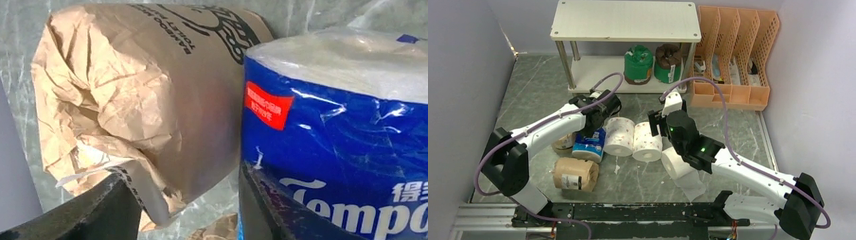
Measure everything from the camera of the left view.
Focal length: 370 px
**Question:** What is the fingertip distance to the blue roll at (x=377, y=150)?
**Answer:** About 6.3 centimetres straight-line.

